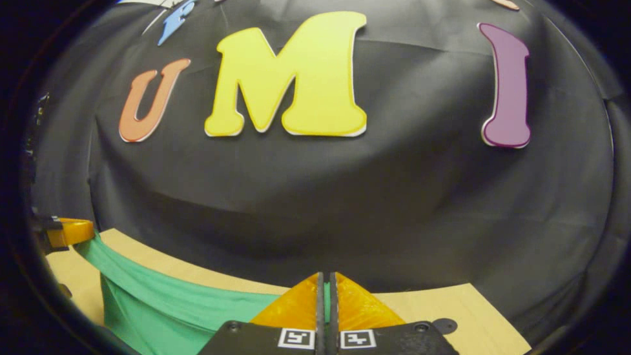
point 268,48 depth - 0.344 m
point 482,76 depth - 0.232 m
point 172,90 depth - 0.411 m
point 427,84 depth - 0.274 m
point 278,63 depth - 0.341 m
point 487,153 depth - 0.266 m
